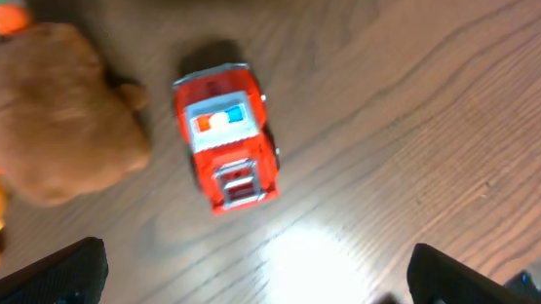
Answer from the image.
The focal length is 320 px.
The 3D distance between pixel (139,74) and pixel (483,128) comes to 0.283 meters.
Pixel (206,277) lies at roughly 0.271 meters from the camera.
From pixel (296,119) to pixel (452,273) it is 0.187 meters.
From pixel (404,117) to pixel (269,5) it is 0.140 meters.
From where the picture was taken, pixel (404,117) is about 0.265 meters away.
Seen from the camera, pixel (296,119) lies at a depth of 0.254 meters.
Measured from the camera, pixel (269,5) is 0.236 meters away.
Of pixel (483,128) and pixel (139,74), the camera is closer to pixel (139,74).
